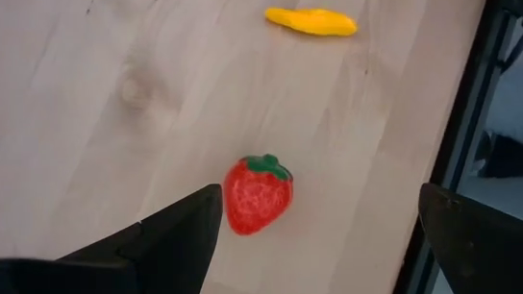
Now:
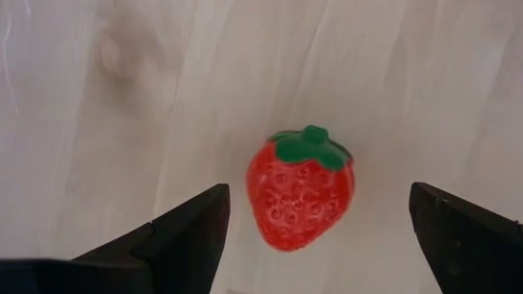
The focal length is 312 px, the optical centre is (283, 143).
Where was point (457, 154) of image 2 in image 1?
[357, 182]
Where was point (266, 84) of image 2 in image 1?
[240, 124]
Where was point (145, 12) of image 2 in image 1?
[161, 65]
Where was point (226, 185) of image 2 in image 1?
[218, 185]
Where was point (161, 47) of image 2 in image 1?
[168, 90]
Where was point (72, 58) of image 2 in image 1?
[98, 87]
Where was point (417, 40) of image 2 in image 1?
[337, 109]
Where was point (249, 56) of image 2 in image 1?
[230, 104]
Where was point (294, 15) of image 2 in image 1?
[263, 83]
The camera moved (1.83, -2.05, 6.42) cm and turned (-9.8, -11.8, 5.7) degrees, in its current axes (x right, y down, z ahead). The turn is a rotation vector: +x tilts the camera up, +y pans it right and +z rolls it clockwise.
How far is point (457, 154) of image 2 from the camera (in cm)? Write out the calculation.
In image 1: (357, 182)
Lens distortion: small
With the camera's turn undone = (357, 182) rotated by (9.8, 11.8, -5.7) degrees = (430, 118)
Disparity in y = 118 - 154 = -36 px
Pixels from centre = 118 - 143 = -25 px
Depth = (focal length * move down - pixels from centre * move ahead) / disparity = (312 * (-2.05) - (-25) * 6.42) / (-36) = (-639.6 - (-160.5)) / (-36) = -479.1 / (-36) = 13.3 cm
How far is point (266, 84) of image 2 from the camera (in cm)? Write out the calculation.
In image 1: (240, 124)
Lens distortion: small
With the camera's turn undone = (240, 124) rotated by (9.8, 11.8, -5.7) degrees = (300, 71)
Disparity in x = 300 - 266 = 34 px
Pixels from centre = 300 - 283 = 17 px
Depth = (focal length * move right - pixels from centre * move ahead) / disparity = (312 * 1.83 - 17 * 6.42) / 34 = (570.96 - 109.14) / 34 = 461.82 / 34 = 13.6 cm
